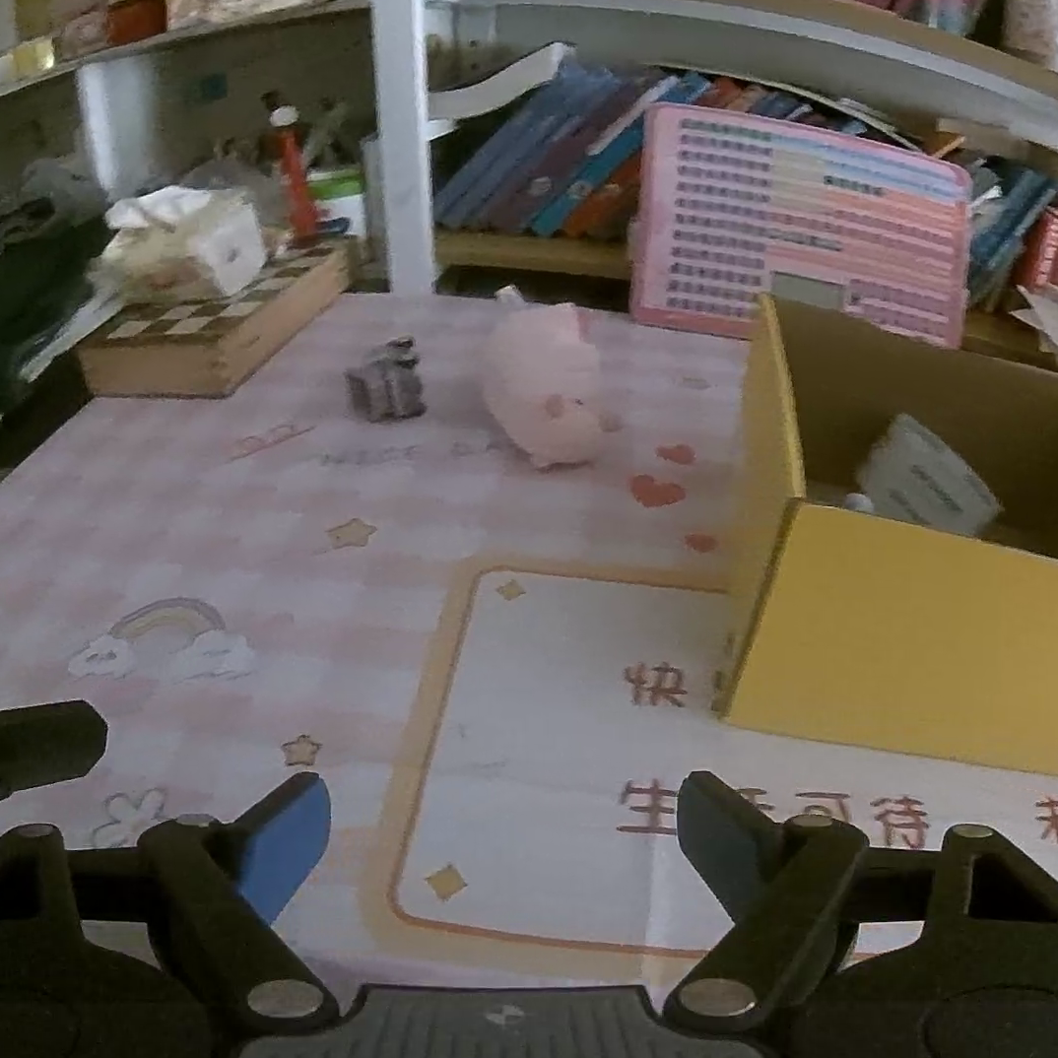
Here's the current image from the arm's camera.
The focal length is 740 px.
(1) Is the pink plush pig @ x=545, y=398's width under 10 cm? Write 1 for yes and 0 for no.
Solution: 1
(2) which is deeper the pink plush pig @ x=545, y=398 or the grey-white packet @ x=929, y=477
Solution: the pink plush pig
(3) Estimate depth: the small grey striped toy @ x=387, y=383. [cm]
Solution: 45.6 cm
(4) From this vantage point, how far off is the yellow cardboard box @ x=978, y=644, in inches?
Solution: 9.1 in
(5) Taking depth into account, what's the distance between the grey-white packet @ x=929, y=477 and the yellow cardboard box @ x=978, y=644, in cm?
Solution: 13.6 cm
